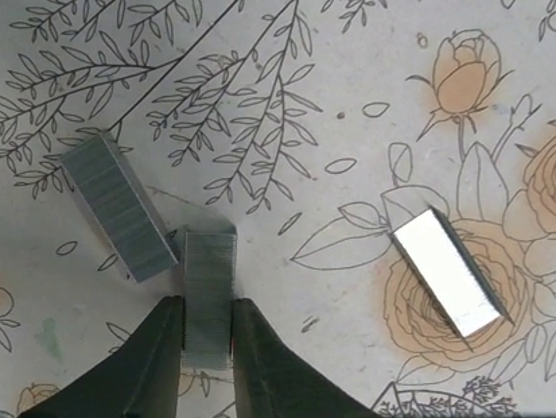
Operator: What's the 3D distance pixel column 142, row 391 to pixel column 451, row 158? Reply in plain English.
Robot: 98 mm
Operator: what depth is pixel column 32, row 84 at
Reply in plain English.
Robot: I'd say 133 mm.
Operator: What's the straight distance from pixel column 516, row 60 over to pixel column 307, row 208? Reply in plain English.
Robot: Roughly 59 mm in a straight line.
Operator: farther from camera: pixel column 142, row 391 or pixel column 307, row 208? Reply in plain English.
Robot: That would be pixel column 307, row 208.
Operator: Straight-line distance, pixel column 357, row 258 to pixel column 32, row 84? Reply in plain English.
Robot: approx 91 mm
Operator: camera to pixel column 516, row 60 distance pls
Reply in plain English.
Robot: Approximately 143 mm.
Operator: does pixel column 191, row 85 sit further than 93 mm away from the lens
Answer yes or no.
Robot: Yes.
